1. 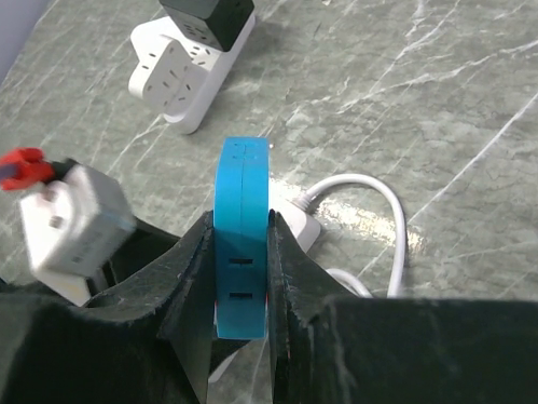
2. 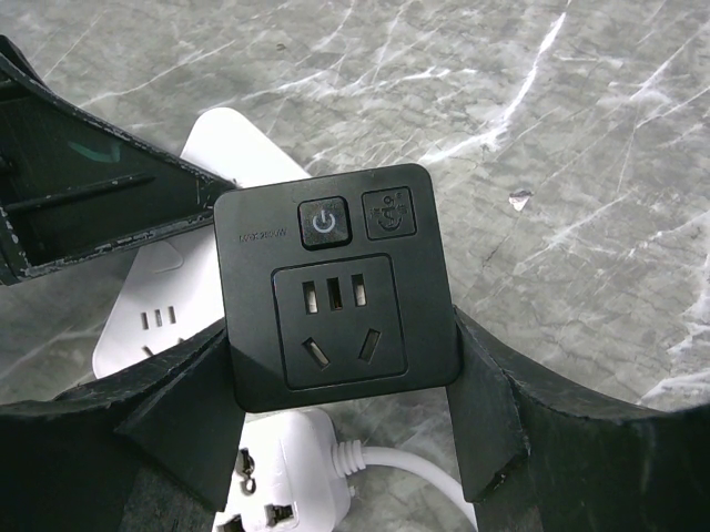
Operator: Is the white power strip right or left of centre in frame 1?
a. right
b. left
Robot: b. left
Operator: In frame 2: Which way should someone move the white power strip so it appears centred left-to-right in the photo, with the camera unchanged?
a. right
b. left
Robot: a. right
